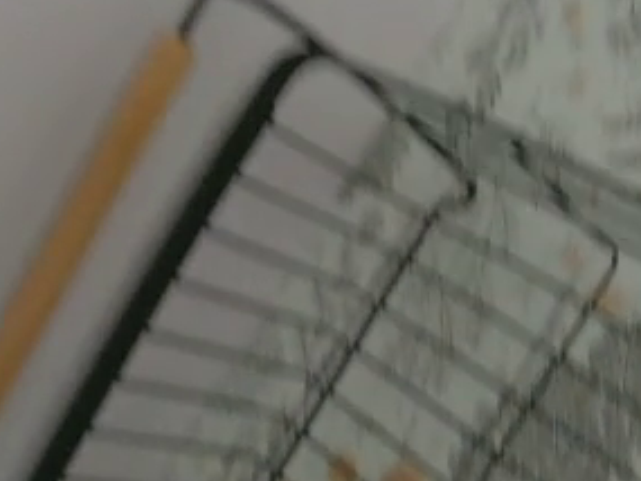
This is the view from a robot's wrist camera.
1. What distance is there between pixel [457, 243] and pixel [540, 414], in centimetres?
10.1 cm
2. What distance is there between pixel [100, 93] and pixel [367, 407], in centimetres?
21.4 cm
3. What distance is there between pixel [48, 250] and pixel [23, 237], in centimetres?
6.4 cm
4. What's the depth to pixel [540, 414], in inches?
18.1 in
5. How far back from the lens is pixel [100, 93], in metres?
0.432 m
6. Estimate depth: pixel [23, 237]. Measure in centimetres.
44.2 cm
